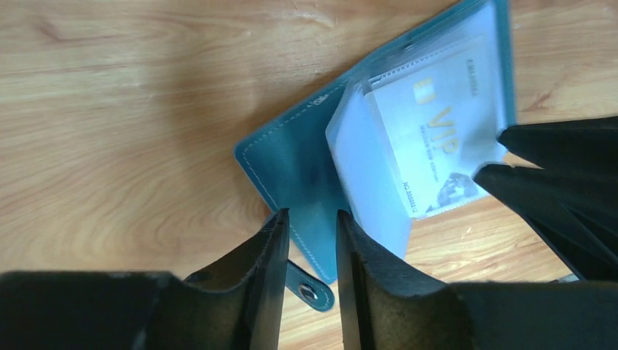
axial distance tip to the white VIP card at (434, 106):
2.9 cm
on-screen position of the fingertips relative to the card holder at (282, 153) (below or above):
below
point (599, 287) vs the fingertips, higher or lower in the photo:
lower
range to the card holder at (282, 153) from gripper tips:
3.5 cm
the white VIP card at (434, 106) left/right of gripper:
right
